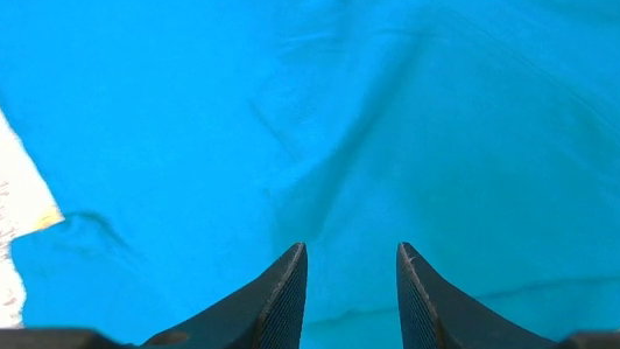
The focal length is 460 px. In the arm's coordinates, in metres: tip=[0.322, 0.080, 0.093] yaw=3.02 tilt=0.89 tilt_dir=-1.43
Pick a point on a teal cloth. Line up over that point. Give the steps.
Teal cloth: at (490, 89)
Going straight down, the gripper lands at: (400, 231)
Gap right in the image ≈ 0.041 m
Gap up in the image ≈ 0.066 m
Image right, in the arm's axes = (cos(yaw), sin(yaw)) = (cos(3.02), sin(3.02)) = (-0.993, 0.121)
Image up, in the arm's axes = (-sin(yaw), cos(yaw)) = (-0.121, -0.993)
Move = gap right × image right + gap up × image up = 0.041 × (-0.993, 0.121) + 0.066 × (-0.121, -0.993) = (-0.049, -0.061) m
New position = tip + move = (0.322, 0.080) + (-0.049, -0.061) = (0.273, 0.019) m
Length of the move = √((-0.049)² + (-0.061)²) = 0.078 m
Lined up before moving (within 0.02 m)? 0.078 ≥ 0.02, so no
